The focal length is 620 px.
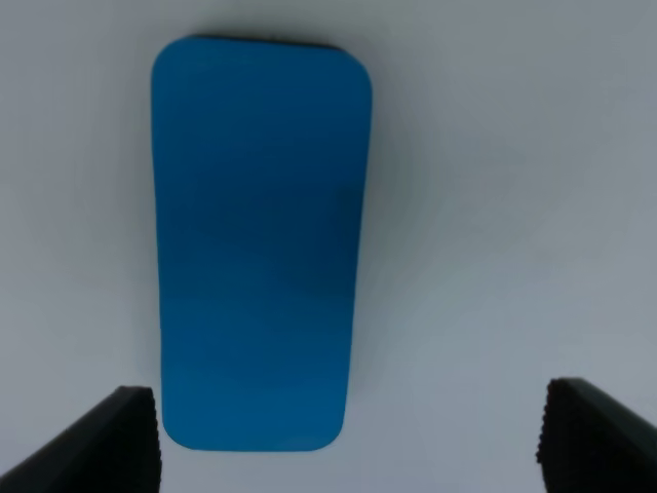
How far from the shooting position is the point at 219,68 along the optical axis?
0.142 m

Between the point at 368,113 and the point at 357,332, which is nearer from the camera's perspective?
the point at 368,113

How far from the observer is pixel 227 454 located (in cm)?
20.1

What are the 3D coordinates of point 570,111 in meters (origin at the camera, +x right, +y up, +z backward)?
(0.065, 0.038, -0.172)

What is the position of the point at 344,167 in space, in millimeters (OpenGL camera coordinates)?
(3, 20, -155)

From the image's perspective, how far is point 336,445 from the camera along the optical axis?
204mm

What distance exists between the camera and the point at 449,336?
19.4cm

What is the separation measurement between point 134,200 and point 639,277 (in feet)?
0.497

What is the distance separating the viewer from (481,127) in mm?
170

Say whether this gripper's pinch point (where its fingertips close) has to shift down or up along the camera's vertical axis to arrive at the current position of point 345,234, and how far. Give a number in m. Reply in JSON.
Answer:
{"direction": "up", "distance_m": 0.034}

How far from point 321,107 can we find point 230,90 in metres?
0.022

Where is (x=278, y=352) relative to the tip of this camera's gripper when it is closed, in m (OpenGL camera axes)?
(-0.018, 0.002, -0.045)

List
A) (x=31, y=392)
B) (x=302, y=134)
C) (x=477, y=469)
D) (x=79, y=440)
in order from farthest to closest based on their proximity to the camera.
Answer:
(x=477, y=469), (x=31, y=392), (x=302, y=134), (x=79, y=440)

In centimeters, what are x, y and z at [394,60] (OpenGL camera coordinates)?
(1.6, 4.9, -16.1)

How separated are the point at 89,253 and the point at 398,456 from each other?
118 mm

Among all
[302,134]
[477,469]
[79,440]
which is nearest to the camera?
[79,440]

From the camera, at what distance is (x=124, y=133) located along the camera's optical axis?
0.510 ft

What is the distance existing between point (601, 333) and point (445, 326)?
0.172 ft

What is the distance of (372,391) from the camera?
0.198m

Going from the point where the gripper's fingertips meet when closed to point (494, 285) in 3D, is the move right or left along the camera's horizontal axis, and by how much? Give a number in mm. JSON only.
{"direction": "right", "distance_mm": 45}

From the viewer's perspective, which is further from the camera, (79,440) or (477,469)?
(477,469)

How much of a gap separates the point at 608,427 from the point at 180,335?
106mm

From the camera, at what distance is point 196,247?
0.512 ft

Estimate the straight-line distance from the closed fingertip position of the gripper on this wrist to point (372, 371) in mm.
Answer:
73

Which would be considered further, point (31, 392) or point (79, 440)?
point (31, 392)

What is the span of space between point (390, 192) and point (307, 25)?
4.9cm

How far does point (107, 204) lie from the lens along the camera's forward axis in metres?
0.162
